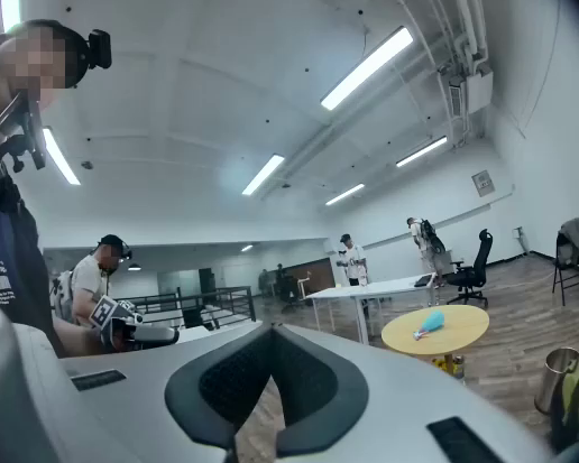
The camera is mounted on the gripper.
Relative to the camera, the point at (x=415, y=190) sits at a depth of 4.93m.
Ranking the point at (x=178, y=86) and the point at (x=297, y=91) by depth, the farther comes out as the point at (x=297, y=91).
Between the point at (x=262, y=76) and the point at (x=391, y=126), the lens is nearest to the point at (x=262, y=76).
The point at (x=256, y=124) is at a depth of 3.15m.
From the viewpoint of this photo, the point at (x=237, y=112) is 2.77m away.
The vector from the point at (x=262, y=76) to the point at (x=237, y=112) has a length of 0.85m.
